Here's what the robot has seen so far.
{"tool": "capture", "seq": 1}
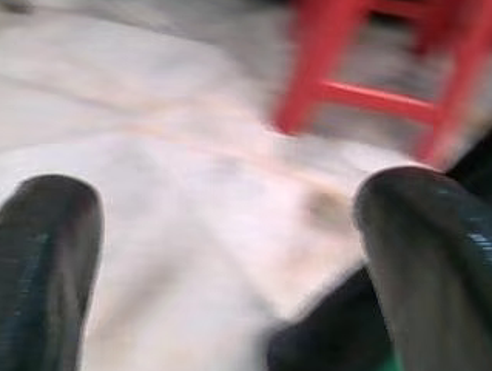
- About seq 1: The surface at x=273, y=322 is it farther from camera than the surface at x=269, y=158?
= Nope
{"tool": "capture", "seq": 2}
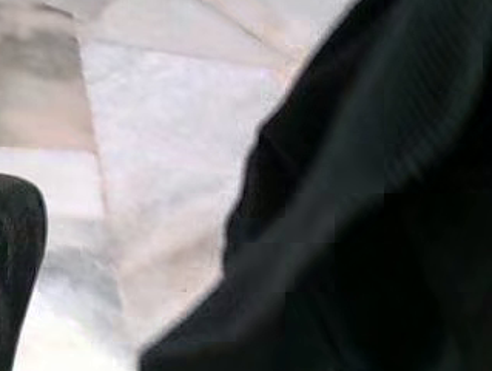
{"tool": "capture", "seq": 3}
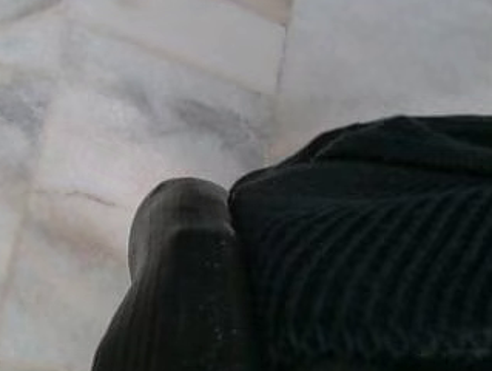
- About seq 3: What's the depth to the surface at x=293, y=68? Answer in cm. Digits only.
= 87.2
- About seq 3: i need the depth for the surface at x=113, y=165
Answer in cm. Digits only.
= 76.2
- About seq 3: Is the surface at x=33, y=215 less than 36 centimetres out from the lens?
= Nope
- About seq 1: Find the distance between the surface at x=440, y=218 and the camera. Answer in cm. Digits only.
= 8.4
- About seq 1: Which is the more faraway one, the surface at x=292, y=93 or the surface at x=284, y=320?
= surface at x=292, y=93
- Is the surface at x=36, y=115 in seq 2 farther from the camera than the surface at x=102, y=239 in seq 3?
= Yep
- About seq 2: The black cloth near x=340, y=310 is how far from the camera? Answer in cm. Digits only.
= 10.2
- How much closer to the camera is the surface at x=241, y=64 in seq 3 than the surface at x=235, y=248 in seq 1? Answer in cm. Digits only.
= 18.1
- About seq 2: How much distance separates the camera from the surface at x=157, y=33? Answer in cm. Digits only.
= 105.8
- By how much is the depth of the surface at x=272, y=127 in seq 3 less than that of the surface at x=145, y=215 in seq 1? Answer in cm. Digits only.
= 18.9
